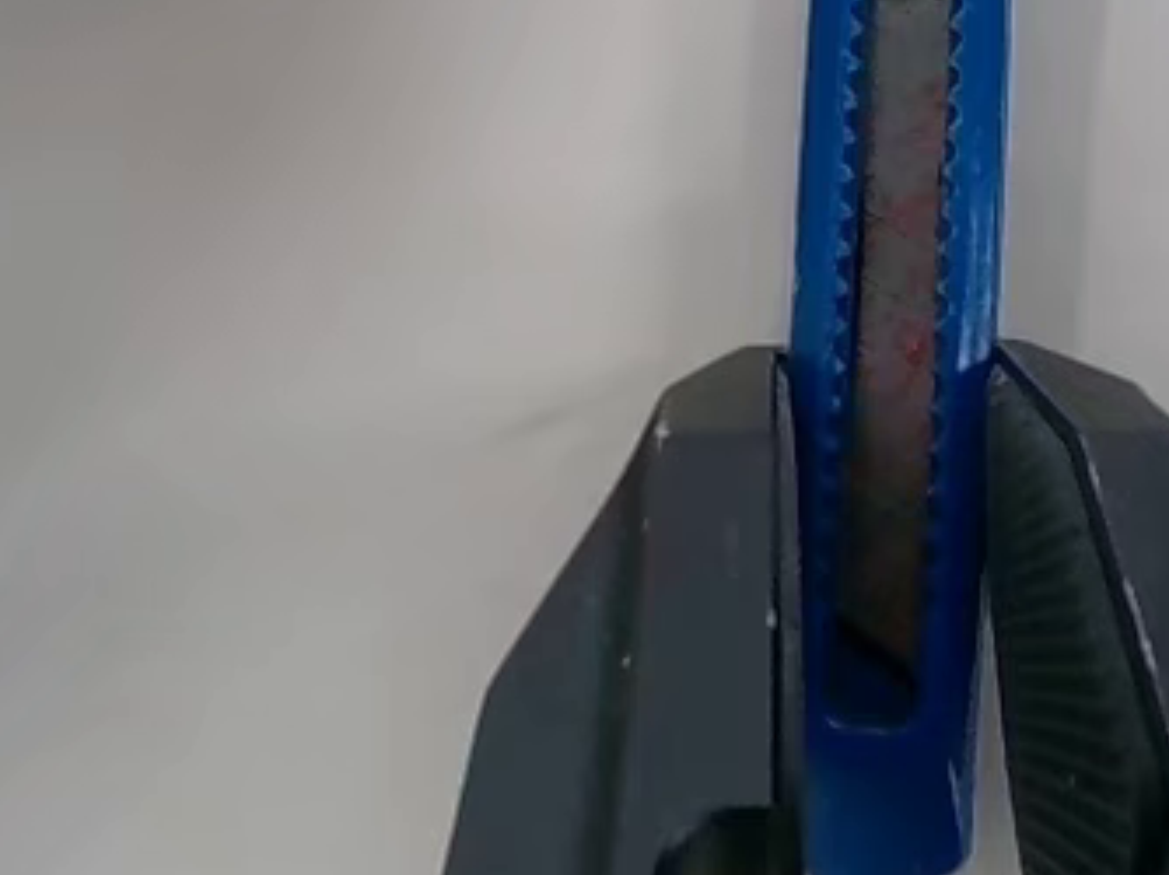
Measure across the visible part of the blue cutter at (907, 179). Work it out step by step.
True size: about 1.4 cm
Opposite edges: (798, 173), (1001, 185)
Size in pixels = sqrt((1001 - 798)^2 + (185 - 173)^2) = 203 px
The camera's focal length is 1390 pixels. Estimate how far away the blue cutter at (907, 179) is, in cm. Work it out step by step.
Depth = focal length * true size / size in pixels = 1390 * 1.4 / 203 = 9.6 cm
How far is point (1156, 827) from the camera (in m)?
0.061
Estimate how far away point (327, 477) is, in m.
0.104
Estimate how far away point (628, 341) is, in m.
0.101
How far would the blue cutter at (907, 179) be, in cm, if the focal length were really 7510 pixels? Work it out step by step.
Depth = focal length * true size / size in pixels = 7510 * 1.4 / 203 = 51.8 cm
